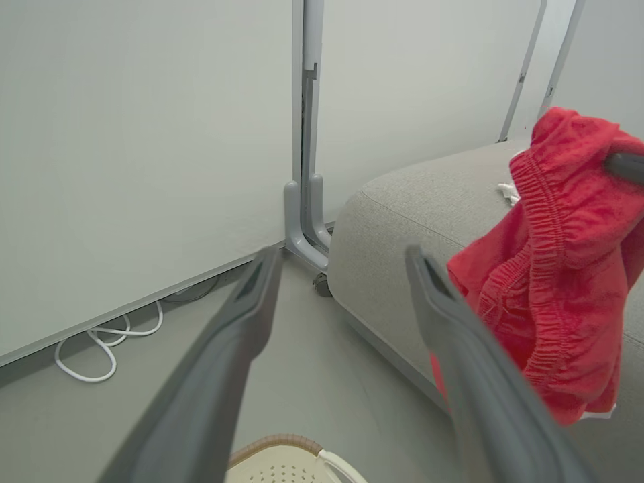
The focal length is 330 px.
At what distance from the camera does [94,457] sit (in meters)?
0.52

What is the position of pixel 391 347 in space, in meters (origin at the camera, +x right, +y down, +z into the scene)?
(0.117, 0.177, 0.544)

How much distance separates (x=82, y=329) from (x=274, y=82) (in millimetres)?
597

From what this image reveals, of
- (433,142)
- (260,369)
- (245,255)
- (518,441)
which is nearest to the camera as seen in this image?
(518,441)

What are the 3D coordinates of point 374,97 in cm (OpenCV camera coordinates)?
(14.1, -38.4, 85.1)

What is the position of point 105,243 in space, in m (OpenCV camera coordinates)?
(-0.375, 0.002, 0.602)

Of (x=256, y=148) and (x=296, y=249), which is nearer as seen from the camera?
(x=256, y=148)

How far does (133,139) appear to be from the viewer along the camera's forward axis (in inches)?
21.86

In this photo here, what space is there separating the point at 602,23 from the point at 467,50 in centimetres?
55.3

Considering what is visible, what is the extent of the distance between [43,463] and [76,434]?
0.170ft

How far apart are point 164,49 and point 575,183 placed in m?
0.59

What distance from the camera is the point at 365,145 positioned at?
36.20 inches

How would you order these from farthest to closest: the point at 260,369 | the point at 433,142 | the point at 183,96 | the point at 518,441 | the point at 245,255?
the point at 433,142
the point at 245,255
the point at 260,369
the point at 183,96
the point at 518,441

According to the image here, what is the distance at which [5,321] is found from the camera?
55.4 centimetres

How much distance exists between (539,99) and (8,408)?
6.000 ft

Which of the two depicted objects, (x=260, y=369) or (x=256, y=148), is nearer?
(x=260, y=369)

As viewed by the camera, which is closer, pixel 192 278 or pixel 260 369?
pixel 260 369

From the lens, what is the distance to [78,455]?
520 millimetres

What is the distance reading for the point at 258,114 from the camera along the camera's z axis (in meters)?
0.67

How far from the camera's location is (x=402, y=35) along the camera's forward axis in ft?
2.64

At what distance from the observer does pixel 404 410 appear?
1.903 ft

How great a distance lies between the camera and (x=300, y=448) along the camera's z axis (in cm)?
38.7

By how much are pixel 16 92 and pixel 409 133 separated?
90.5cm
